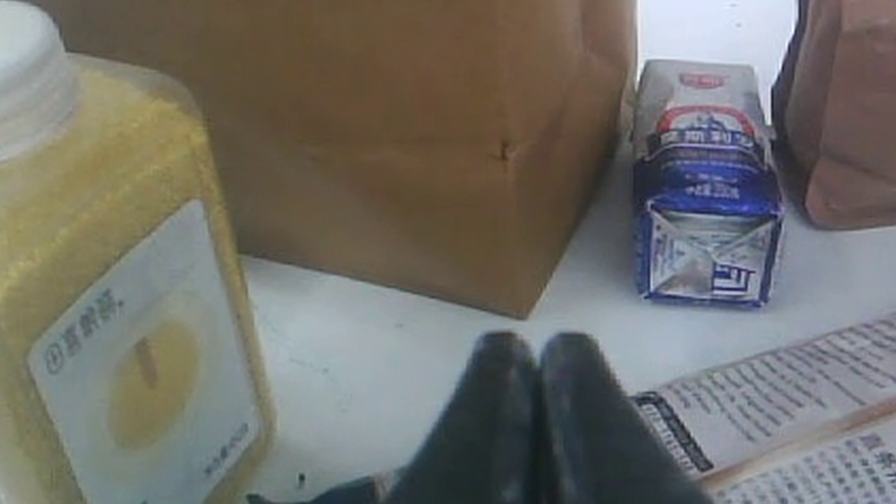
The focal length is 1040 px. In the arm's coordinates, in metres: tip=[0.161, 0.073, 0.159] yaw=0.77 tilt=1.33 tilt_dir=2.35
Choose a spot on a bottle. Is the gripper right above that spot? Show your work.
Bottle: pixel (43, 312)
Going straight down, the gripper lands: below the image
Gap right in the image ≈ -0.100 m
Gap up in the image ≈ 0.083 m
Image right, in the arm's axes = (cos(yaw), sin(yaw)) = (cos(0.77), sin(0.77)) = (0.718, 0.696)
Image up, in the arm's axes = (-sin(yaw), cos(yaw)) = (-0.696, 0.718)
Move = gap right × image right + gap up × image up = -0.100 × (0.718, 0.696) + 0.083 × (-0.696, 0.718) = (-0.130, -0.010) m
Goal = tip + move = (0.161, 0.073) + (-0.130, -0.010) = (0.031, 0.063) m
Distance to move = √((-0.130)² + (-0.010)²) = 0.130 m
Lined up (within 0.02 m)? 0.130 ≥ 0.02, so no
